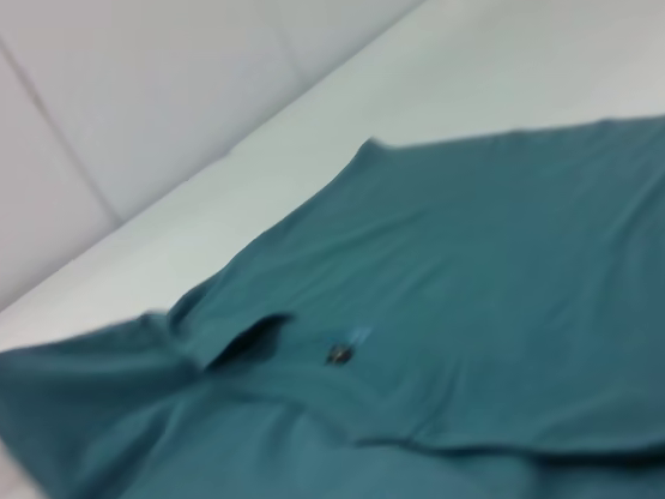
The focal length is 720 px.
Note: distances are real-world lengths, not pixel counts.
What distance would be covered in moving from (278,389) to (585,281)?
195mm

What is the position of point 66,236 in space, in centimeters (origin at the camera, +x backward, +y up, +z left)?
(-96.1, 1.7, 34.6)

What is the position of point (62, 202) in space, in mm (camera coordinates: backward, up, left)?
(-955, 62, 349)

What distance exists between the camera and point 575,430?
0.32 m

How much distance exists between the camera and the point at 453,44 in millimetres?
1010

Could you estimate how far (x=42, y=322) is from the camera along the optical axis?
2.613 ft

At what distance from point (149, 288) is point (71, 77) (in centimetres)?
36.6

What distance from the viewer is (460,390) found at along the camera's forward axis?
378 mm

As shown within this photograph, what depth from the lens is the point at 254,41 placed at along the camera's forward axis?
1.12 m

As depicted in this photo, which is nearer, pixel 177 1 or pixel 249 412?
pixel 249 412

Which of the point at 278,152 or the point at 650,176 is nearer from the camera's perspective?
the point at 650,176

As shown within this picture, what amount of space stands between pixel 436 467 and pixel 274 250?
351mm

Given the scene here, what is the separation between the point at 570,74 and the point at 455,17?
472 mm

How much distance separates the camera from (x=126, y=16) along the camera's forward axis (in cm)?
98.4

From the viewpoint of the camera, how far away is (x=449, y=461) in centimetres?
34.1

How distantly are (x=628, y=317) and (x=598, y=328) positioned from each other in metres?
0.01

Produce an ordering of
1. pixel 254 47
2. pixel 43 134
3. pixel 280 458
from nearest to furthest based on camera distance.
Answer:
pixel 280 458 → pixel 43 134 → pixel 254 47

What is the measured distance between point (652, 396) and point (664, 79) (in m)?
0.36

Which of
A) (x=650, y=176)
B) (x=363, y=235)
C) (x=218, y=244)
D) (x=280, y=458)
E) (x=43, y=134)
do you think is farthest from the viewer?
(x=43, y=134)

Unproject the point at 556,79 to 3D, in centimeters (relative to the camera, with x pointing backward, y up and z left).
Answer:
(-70.0, 16.4, -21.7)

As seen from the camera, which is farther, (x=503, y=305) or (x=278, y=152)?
(x=278, y=152)

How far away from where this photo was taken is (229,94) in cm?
109.9

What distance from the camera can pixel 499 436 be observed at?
33.6 centimetres
